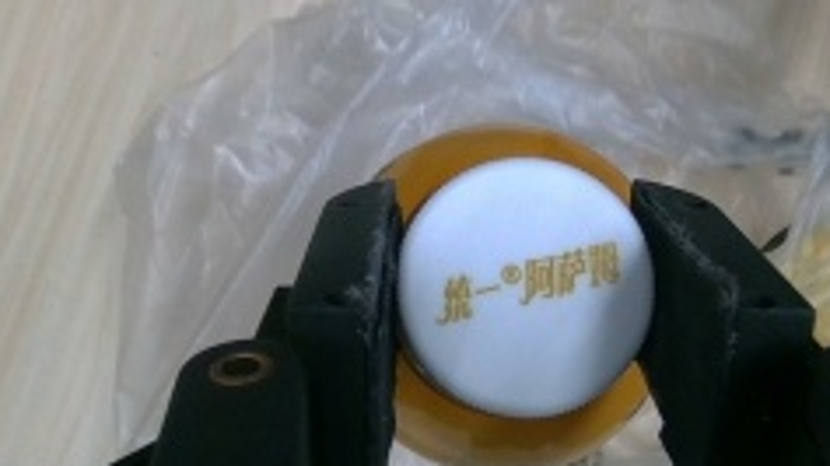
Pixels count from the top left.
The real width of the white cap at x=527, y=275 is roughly 29 millimetres.
